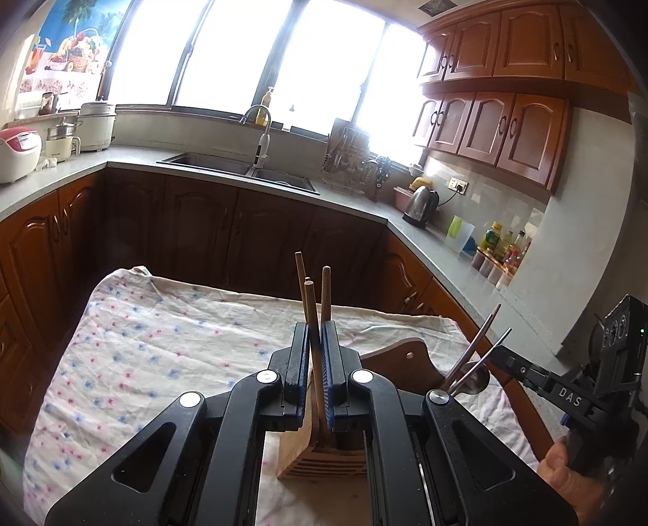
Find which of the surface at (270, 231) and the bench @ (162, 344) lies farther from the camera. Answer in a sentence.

I'd go with the surface at (270, 231).

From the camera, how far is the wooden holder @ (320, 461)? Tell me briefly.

0.157 m.

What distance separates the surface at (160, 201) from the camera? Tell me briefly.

Estimated at 0.980 m.

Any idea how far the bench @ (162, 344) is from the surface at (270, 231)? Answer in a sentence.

I'd say 0.894 m.

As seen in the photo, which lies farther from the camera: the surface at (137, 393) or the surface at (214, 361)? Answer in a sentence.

The more distant is the surface at (214, 361).

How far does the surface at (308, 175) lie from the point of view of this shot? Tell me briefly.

Somewhere near 1.535 m.

